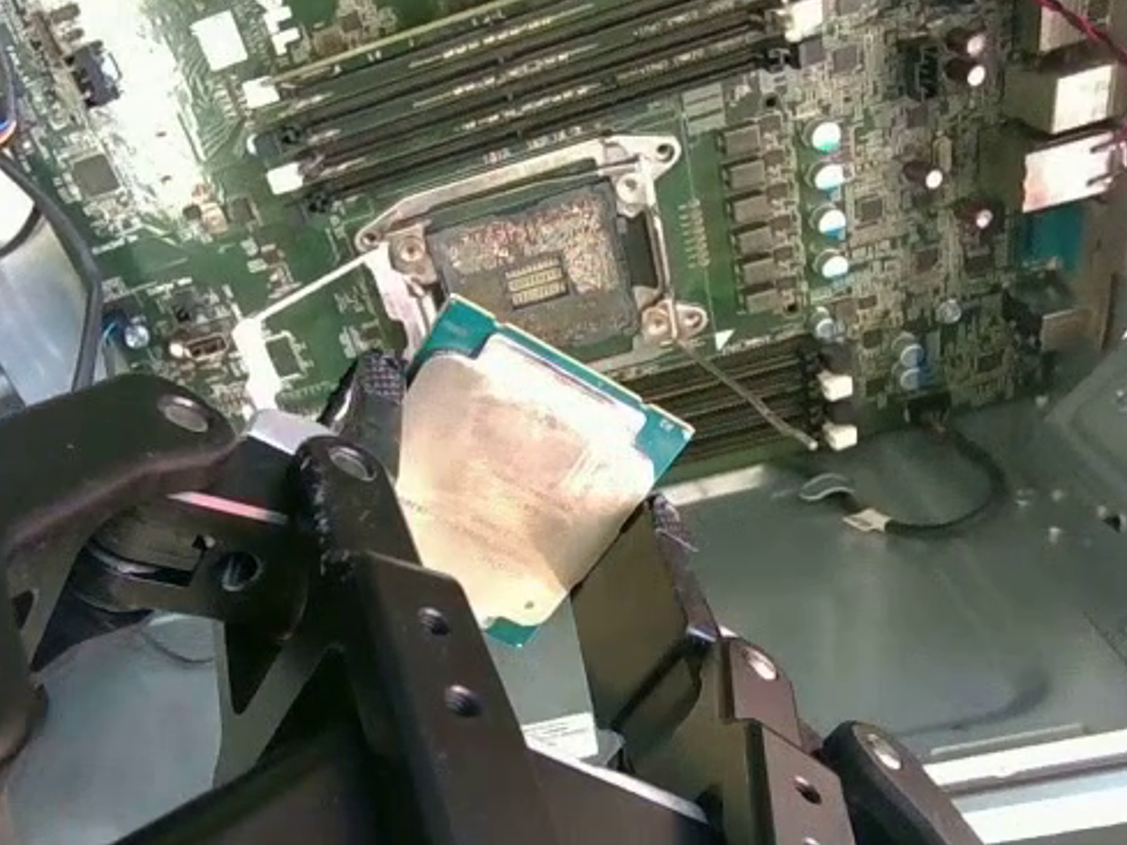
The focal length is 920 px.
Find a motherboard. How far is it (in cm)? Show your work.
Location: (790, 199)
Endpoints: (77, 220), (1079, 220)
Apparent size = 1079 − 77 = 1002 px
True size ≈ 30.7 cm
Distance = focal length × true size ÷ apparent size = 920 × 30.7 ÷ 1002 = 28.2 cm
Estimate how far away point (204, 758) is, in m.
0.304
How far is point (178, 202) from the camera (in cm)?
28.6
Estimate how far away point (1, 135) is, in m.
0.257
